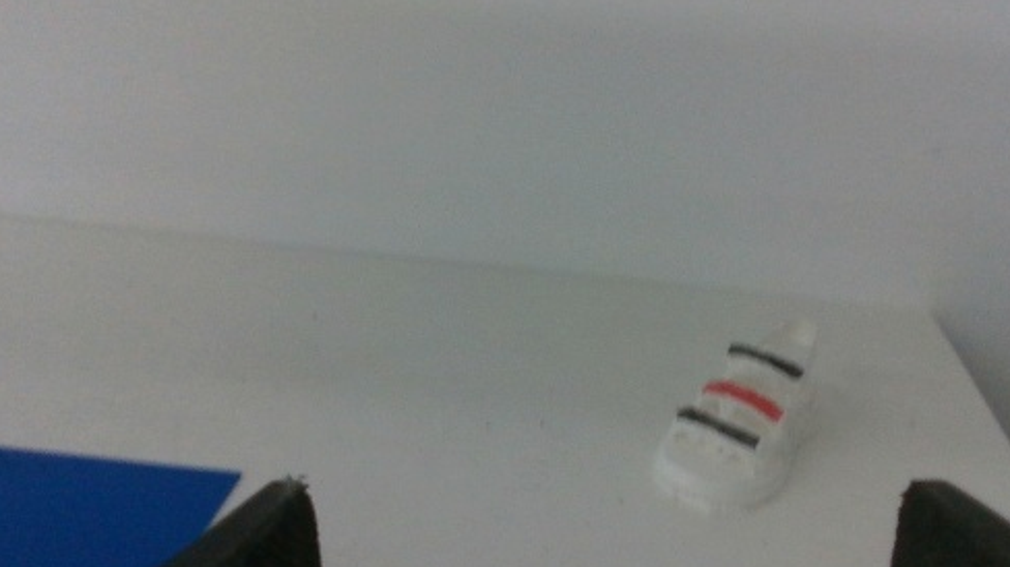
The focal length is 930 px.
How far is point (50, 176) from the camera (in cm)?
64.9
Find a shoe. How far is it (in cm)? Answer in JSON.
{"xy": [735, 423], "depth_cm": 42.0}
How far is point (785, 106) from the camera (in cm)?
59.6
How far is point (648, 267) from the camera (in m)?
0.649
